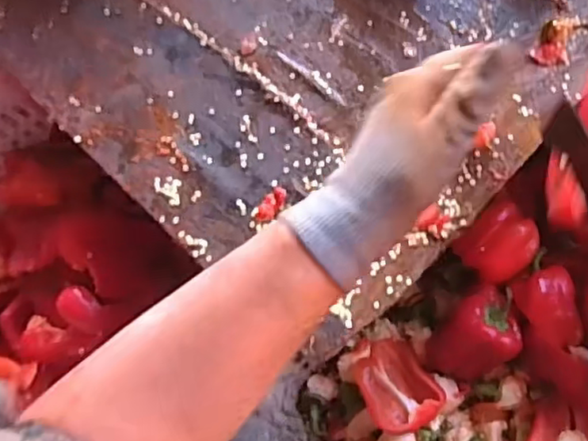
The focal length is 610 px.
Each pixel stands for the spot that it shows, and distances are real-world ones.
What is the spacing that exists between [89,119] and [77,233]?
11.8cm

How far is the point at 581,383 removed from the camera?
24.10 inches

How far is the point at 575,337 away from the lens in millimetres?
654

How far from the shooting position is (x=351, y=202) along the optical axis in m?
0.31

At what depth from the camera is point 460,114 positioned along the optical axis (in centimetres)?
30.4

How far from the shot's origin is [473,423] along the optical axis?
706mm

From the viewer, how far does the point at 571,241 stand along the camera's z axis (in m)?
0.68

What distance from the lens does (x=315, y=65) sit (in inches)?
21.93

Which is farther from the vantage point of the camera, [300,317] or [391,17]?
[391,17]

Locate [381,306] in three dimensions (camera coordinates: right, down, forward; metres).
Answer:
(0.070, 0.065, 0.473)

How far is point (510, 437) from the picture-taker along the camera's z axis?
2.240 ft

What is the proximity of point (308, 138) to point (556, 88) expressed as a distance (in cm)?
22.2

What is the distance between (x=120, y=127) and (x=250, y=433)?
0.29 m

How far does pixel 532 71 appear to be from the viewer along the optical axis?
0.50 m

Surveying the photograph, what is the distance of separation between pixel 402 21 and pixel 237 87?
6.37 inches

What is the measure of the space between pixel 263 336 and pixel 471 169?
25.3 centimetres

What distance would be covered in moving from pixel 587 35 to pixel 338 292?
362 millimetres

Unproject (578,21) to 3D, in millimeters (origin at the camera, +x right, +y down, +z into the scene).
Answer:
(258, -182, 504)

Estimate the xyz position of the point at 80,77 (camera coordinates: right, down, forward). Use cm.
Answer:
(-18.4, -13.4, 62.0)
